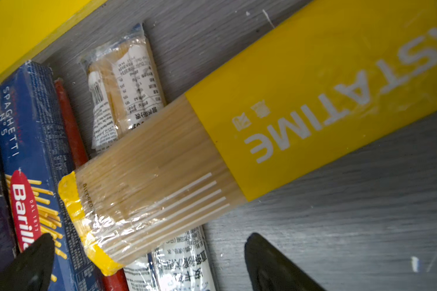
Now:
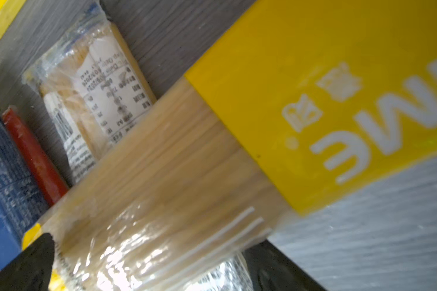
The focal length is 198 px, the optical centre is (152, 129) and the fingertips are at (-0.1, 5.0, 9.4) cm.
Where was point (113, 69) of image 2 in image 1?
[140, 65]
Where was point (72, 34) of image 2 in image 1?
[120, 38]
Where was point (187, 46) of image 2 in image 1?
[190, 63]
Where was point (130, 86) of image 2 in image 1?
[148, 77]
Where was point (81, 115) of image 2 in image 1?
[112, 89]
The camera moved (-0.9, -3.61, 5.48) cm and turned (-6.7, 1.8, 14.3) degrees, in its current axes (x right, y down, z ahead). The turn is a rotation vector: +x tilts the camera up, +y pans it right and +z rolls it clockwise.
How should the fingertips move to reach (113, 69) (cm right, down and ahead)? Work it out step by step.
In image 1: (140, 65)
Lens distortion: small, but non-square pixels can throw off triangulation
Depth by eye ≈ 11.0 cm
Right of the camera = (x - centre x) × depth / focal length = (113 - 152) × 11.0 / 198 = -2.2 cm
Down from the camera = (y - centre y) × depth / focal length = (69 - 129) × 11.0 / 198 = -3.3 cm
From the fingertips = (right, down, depth) - fingertips = (-2.2, -3.3, 11.0) - (-0.1, 5.0, 9.4) = (-2.1, -8.3, 1.6) cm
Is that point where the fingertips would close? no
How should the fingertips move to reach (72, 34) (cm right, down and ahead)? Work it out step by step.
In image 1: (120, 38)
Lens distortion: small, but non-square pixels can throw off triangulation
Depth by eye ≈ 11.3 cm
Right of the camera ≈ -4.5 cm
Down from the camera ≈ -5.1 cm
From the fingertips = (right, down, depth) - fingertips = (-4.5, -5.1, 11.3) - (-0.1, 5.0, 9.4) = (-4.4, -10.1, 1.9) cm
Is that point where the fingertips would close? no
